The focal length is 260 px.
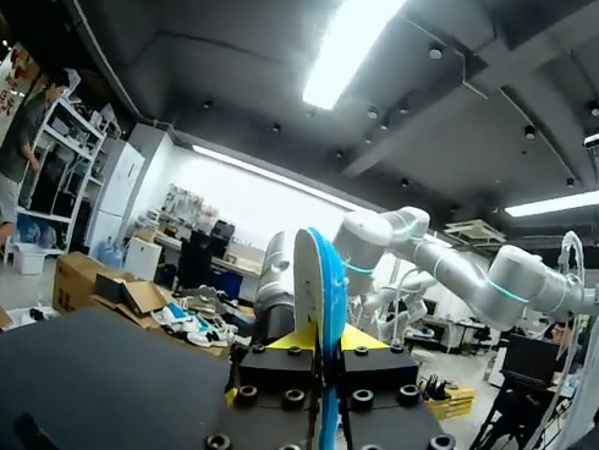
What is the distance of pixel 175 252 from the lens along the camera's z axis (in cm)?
431.6

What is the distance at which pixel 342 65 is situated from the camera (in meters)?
1.648

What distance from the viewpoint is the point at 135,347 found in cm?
50.0

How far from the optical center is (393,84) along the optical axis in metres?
2.638

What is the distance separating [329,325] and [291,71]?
3.634 m

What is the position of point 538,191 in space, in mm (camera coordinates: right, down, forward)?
(4121, -627, 3034)

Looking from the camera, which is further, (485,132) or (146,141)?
(146,141)

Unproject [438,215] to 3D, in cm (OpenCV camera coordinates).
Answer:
(305.9, -21.6, 514.3)

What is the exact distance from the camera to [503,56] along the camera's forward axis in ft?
3.925

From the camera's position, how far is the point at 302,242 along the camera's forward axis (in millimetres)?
140

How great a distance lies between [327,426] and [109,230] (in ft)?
15.418

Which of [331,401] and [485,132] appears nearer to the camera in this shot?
[331,401]

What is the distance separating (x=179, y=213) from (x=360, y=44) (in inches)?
175.13

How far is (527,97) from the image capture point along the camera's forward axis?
153.4 cm

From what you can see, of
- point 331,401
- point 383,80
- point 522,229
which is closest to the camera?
point 331,401

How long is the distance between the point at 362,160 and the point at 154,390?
4.145 m

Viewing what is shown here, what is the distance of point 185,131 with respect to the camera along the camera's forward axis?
4452 mm

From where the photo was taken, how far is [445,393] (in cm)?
165.1

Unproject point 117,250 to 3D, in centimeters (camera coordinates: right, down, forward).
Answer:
(-264.0, 34.0, 304.7)

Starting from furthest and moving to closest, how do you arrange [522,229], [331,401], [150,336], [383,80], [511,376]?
[522,229], [383,80], [511,376], [150,336], [331,401]

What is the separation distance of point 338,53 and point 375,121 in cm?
214.0

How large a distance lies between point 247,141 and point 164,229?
2337mm

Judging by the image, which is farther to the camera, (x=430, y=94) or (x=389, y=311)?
(x=430, y=94)
